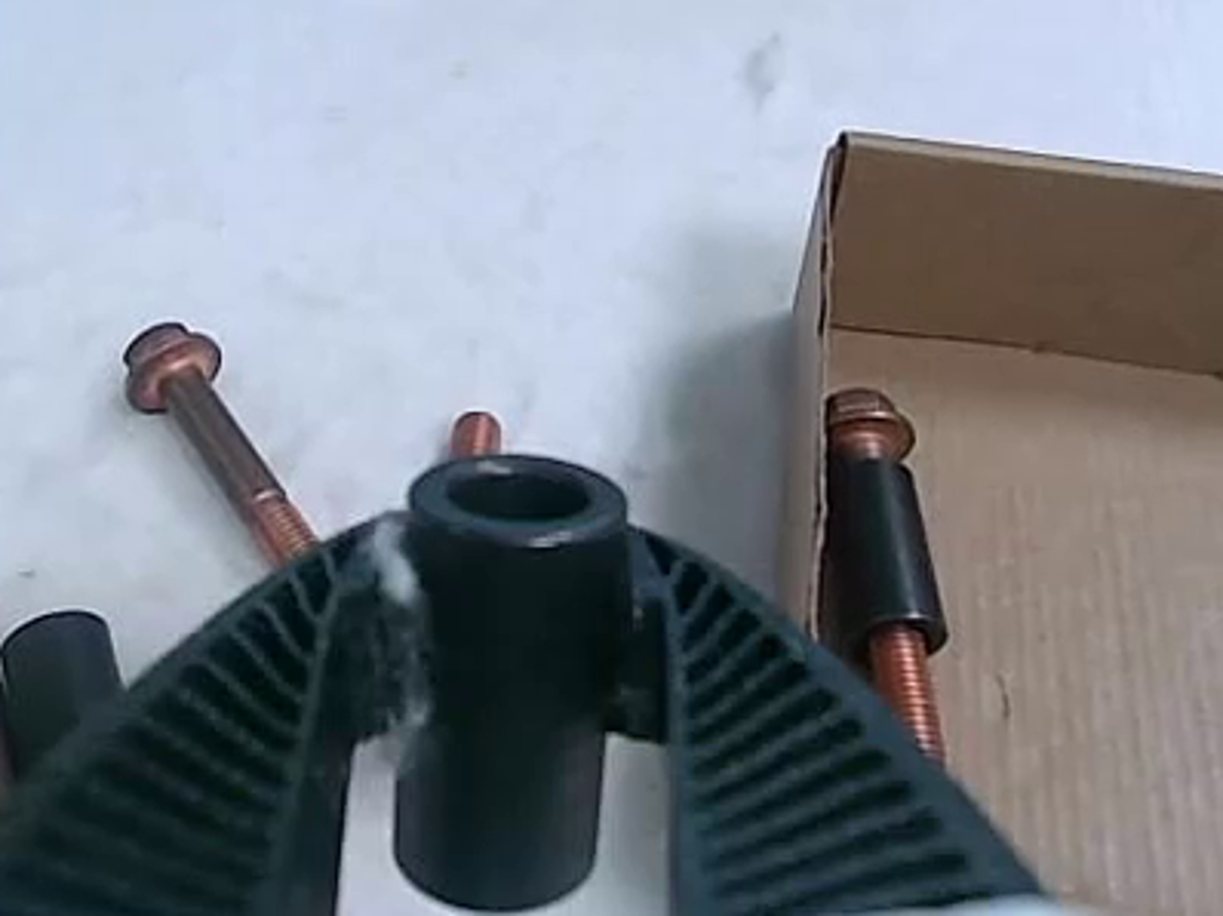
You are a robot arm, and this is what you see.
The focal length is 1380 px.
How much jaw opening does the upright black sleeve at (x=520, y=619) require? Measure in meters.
0.017 meters
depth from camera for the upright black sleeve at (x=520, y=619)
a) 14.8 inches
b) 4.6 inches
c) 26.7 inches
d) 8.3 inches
b
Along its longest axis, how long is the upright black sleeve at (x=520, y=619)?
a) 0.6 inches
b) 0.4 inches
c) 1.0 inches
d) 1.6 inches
d
